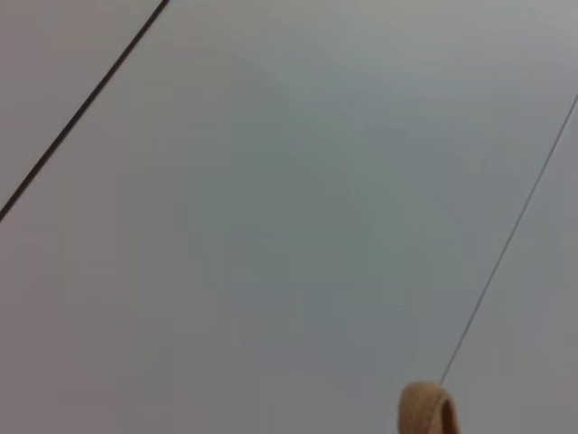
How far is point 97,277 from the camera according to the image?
295mm

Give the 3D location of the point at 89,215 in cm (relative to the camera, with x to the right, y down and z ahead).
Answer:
(-10.1, -0.2, 29.1)

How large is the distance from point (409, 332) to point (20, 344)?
0.280m

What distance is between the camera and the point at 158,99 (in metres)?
0.303

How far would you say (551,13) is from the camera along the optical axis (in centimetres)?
49.4

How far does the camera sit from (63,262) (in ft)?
0.937

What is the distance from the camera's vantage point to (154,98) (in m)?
0.302

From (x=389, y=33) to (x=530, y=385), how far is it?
0.386 m

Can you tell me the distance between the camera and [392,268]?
0.415 m

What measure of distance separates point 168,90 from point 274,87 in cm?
6.9

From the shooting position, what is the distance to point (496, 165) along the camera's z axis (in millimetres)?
476

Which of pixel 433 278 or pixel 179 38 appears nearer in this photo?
pixel 179 38

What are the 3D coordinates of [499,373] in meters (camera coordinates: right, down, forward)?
(0.207, 0.147, 0.529)

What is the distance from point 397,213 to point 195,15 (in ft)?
0.663

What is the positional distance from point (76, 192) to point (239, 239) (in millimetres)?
101

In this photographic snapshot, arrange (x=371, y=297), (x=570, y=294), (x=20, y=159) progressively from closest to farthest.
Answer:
(x=20, y=159), (x=371, y=297), (x=570, y=294)

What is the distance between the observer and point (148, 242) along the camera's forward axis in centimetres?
30.9

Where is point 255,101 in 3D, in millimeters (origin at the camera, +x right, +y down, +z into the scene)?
(-17, -72, 335)

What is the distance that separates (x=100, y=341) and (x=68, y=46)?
15.6 centimetres

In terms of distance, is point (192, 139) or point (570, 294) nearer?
point (192, 139)

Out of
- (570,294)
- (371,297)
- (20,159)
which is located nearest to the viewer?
(20,159)

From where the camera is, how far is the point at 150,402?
1.049ft
